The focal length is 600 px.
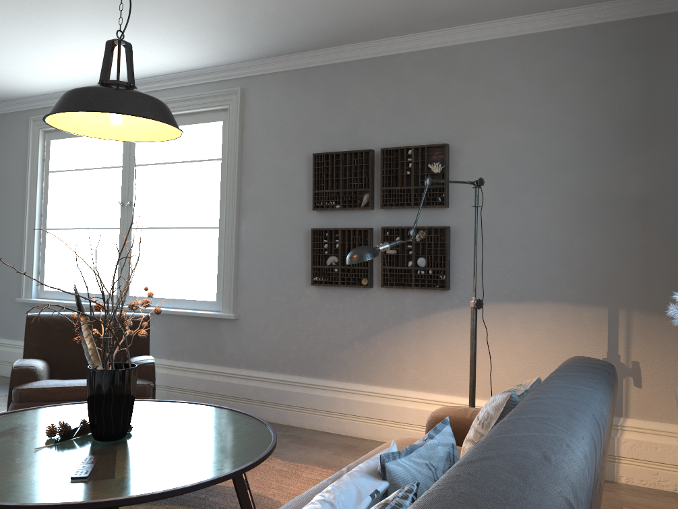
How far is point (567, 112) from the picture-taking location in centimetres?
359

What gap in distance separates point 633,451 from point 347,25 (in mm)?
3086

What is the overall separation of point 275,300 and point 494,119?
2.03m

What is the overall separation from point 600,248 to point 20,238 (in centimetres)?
530

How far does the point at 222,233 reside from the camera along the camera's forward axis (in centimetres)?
482

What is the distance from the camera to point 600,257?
3.48 meters

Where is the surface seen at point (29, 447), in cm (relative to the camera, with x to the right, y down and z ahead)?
(-109, 68, 212)

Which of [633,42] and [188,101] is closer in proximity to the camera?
[633,42]

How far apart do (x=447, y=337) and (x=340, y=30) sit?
84.6 inches

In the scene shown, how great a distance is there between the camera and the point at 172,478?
1862 millimetres

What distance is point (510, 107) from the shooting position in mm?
3751

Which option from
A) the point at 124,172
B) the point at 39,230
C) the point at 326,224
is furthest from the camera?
the point at 39,230

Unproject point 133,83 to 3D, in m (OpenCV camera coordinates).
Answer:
(-0.78, -0.65, 2.26)

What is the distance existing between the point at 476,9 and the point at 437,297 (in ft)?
5.91

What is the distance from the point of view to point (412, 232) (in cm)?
287

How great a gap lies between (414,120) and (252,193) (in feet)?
4.61

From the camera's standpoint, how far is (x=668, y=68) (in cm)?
335

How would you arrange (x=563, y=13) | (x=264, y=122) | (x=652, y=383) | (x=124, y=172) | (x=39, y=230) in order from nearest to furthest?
(x=652, y=383), (x=563, y=13), (x=264, y=122), (x=124, y=172), (x=39, y=230)

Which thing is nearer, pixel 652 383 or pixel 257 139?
pixel 652 383

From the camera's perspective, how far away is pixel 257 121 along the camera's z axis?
4656 millimetres

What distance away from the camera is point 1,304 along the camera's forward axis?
239 inches

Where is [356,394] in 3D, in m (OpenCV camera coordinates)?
(0.12, 0.97, 4.16)

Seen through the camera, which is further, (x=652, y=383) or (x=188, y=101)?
(x=188, y=101)
